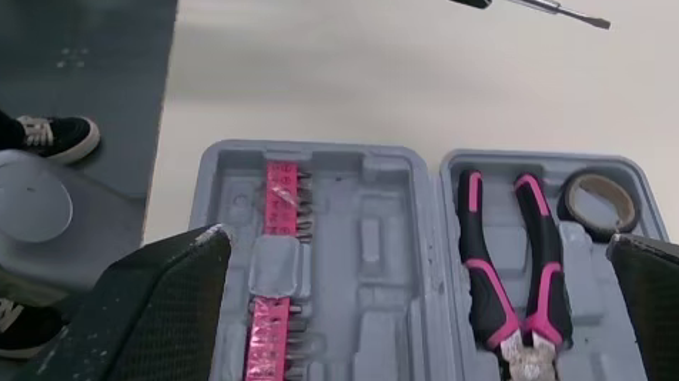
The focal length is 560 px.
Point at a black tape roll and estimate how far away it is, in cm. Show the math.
Position in the image: (591, 181)
Edge pixels: (565, 184), (632, 228)
Apparent span = √((632 − 565)² + (228 − 184)²) = 80 px
True span ≈ 4.2 cm
Depth = focal length × true span / apparent span = 560 × 4.2 / 80 = 29.4 cm
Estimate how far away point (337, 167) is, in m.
0.303
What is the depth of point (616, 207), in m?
0.309
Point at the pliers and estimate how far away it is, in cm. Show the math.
Position in the image: (528, 346)
Edge pixels: (474, 329), (569, 316)
Apparent span = √((569 − 474)² + (329 − 316)²) = 96 px
True span ≈ 4.6 cm
Depth = focal length × true span / apparent span = 560 × 4.6 / 96 = 26.8 cm
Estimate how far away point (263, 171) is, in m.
0.302
